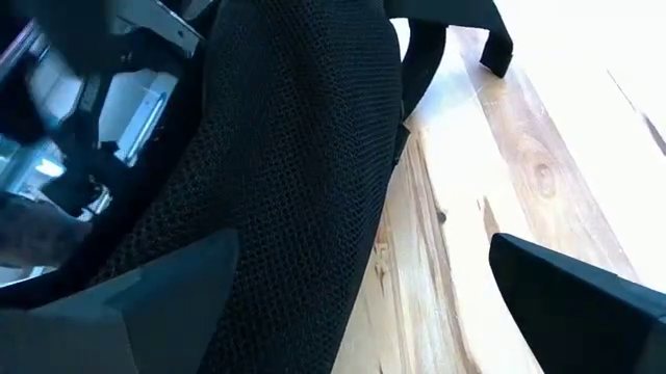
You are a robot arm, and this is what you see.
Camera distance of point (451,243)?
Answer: About 21.4 cm
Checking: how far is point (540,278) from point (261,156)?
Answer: About 9.1 cm
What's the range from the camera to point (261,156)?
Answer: About 11.8 cm
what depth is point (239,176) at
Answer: About 11.2 cm
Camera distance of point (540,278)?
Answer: About 8.3 cm
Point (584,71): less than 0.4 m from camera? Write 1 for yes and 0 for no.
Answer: 1
